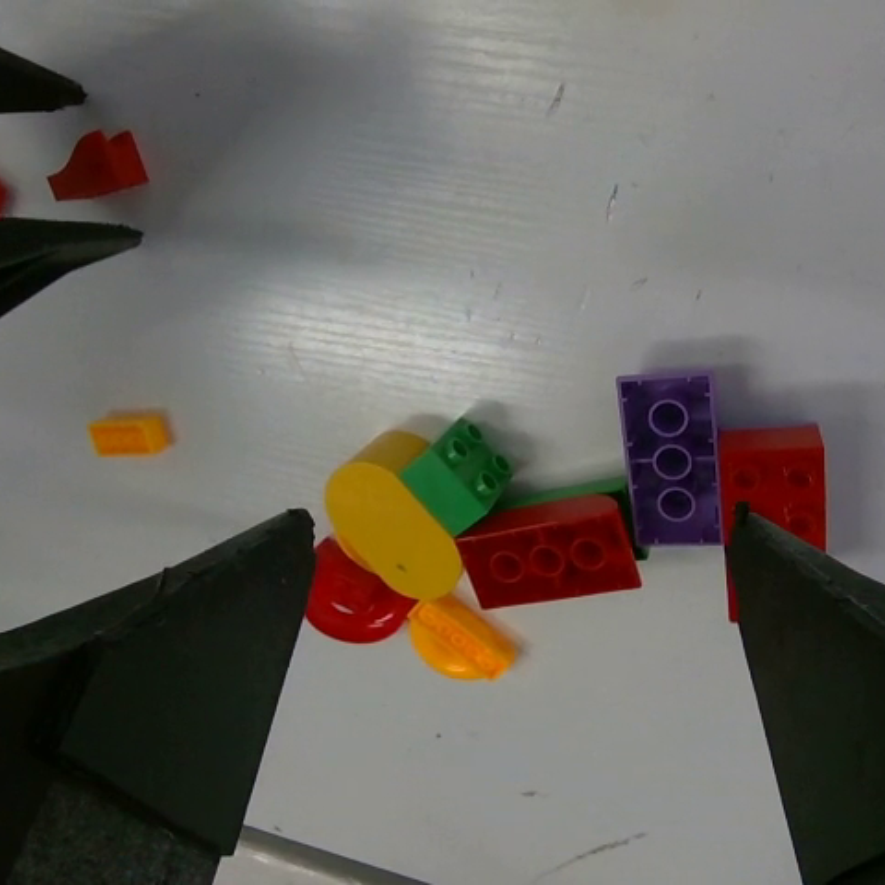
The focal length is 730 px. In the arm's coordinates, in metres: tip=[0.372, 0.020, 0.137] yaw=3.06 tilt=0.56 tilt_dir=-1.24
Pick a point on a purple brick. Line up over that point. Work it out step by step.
Purple brick: pixel (666, 410)
Spot straight below the gripper: (617, 367)
Error right in the picture ≈ 0.020 m
Error up in the picture ≈ -0.008 m
Picture right, in the arm's axes = (cos(yaw), sin(yaw)) = (cos(3.06), sin(3.06)) = (-0.997, 0.082)
Picture up, in the arm's axes = (-sin(yaw), cos(yaw)) = (-0.082, -0.997)
Move = error right × picture right + error up × picture up = 0.020 × (-0.997, 0.082) + (-0.008) × (-0.082, -0.997) = (-0.019, 0.010) m
Goal = tip + move = (0.372, 0.020) + (-0.019, 0.010) = (0.353, 0.030) m
Distance to move = √((-0.019)² + 0.010²) = 0.021 m
Lined up before the move (within 0.02 m)? 0.021 ≥ 0.02, so no
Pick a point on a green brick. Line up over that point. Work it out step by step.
Green brick: pixel (461, 474)
Spot straight below the gripper: (617, 367)
Error right in the picture ≈ -0.051 m
Error up in the picture ≈ -0.035 m
Picture right, in the arm's axes = (cos(yaw), sin(yaw)) = (cos(3.06), sin(3.06)) = (-0.997, 0.082)
Picture up, in the arm's axes = (-sin(yaw), cos(yaw)) = (-0.082, -0.997)
Move = error right × picture right + error up × picture up = -0.051 × (-0.997, 0.082) + (-0.035) × (-0.082, -0.997) = (0.054, 0.031) m
Goal = tip + move = (0.372, 0.020) + (0.054, 0.031) = (0.426, 0.051) m
Distance to move = √(0.054² + 0.031²) = 0.062 m
Lined up before the move (within 0.02 m)? 0.062 ≥ 0.02, so no
